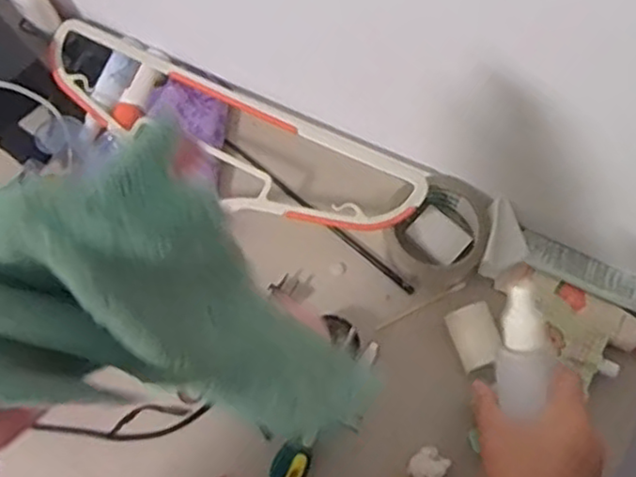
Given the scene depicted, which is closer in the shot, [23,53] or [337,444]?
[337,444]

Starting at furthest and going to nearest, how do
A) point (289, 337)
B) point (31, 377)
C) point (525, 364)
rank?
point (525, 364)
point (289, 337)
point (31, 377)

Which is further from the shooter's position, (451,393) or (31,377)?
(451,393)

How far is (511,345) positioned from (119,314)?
278mm

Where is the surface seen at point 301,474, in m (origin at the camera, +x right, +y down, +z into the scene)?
(-0.014, 0.199, 0.581)

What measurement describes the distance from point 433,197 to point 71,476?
16.27 inches

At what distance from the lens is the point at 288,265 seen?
0.655 metres

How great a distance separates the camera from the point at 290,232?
65.2 cm

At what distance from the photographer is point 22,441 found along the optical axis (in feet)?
1.957

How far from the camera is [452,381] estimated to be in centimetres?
61.1

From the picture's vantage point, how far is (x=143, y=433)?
626 millimetres

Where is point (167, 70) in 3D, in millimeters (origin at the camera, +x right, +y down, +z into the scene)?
(-150, -167, 699)

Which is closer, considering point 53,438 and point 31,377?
point 31,377

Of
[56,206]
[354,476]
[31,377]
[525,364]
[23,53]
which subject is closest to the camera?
[56,206]

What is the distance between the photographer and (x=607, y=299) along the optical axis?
61.6 cm

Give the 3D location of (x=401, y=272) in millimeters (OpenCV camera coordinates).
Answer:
(78, 32, 643)

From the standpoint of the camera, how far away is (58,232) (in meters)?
0.252

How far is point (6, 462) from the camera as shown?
0.592 metres

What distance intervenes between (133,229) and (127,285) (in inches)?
0.90

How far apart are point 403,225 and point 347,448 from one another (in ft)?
0.684

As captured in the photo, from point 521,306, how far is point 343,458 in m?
0.247

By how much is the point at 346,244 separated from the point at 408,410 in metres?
0.162

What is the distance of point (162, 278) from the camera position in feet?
0.921
